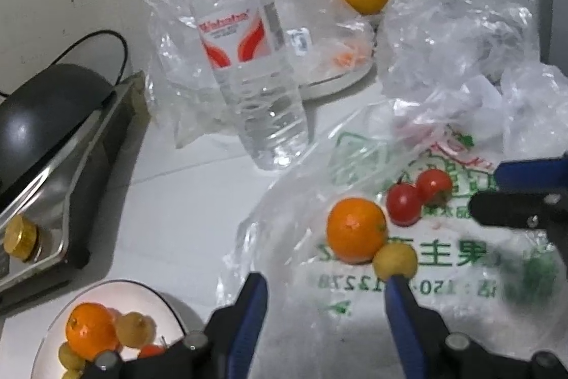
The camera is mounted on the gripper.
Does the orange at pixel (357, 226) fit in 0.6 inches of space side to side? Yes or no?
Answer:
No
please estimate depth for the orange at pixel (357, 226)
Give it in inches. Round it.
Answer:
7 inches
